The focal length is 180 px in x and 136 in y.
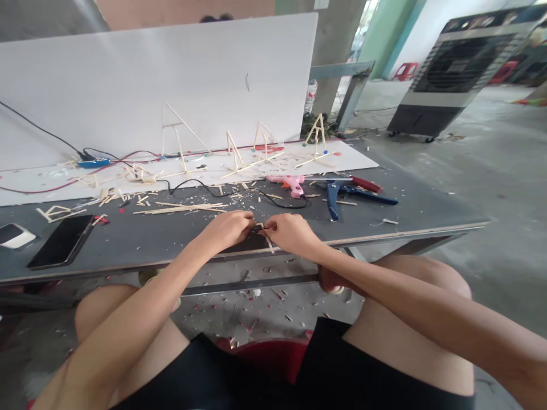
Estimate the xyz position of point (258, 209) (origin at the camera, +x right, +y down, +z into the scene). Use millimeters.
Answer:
(-39, 15, 448)

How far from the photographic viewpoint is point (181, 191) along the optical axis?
0.499 metres

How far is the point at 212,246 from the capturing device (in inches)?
11.46

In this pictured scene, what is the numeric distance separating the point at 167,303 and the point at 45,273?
310 mm

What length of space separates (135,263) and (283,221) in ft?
1.035

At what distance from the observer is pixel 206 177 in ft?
1.788

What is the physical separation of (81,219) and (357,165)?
2.643 feet

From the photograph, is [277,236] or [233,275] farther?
[233,275]

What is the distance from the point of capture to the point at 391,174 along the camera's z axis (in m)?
0.595

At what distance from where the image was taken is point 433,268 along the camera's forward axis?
330 millimetres

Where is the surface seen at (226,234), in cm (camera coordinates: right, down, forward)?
(-8.2, 6.8, 30.3)

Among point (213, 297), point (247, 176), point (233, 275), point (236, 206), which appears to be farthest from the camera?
point (233, 275)

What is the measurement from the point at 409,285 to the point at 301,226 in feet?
0.515

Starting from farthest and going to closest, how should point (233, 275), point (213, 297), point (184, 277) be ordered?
point (233, 275) → point (213, 297) → point (184, 277)

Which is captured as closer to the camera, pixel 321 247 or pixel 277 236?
pixel 321 247

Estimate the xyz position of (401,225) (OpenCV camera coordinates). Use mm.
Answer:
(259, 58, 430)

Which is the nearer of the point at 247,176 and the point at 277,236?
the point at 277,236

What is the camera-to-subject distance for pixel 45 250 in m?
0.311

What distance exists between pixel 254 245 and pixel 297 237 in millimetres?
127

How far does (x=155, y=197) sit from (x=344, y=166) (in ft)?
1.949

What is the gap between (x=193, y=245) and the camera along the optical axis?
0.933 feet

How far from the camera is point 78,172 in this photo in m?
0.568

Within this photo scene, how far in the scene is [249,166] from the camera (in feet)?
1.959
